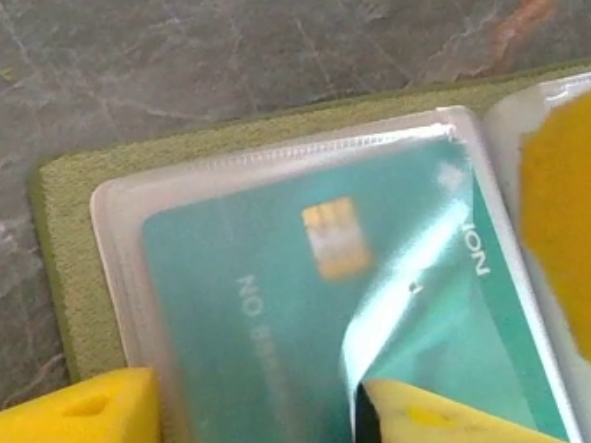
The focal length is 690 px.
Give me the depth of the teal credit card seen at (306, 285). Tell me briefly. 0.10 m or so.
aligned with the teal credit card within 0.028 m? yep
